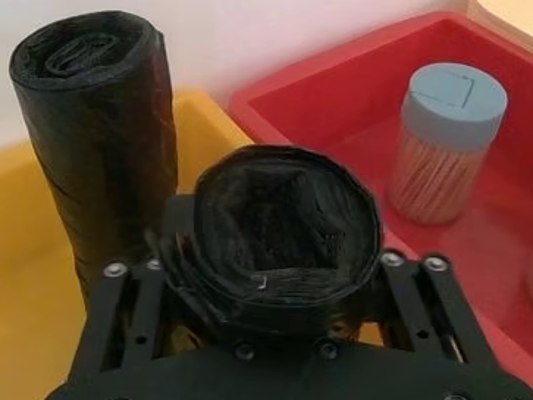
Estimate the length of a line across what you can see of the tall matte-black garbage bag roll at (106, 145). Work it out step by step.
True size ≈ 4.7 cm
Endpoints: (42, 167), (173, 123)
Size in pixels = √((173 - 42)² + (167 - 123)²) = 138 px
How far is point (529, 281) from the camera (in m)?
0.302
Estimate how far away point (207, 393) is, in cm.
11.3
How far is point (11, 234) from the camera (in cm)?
28.9
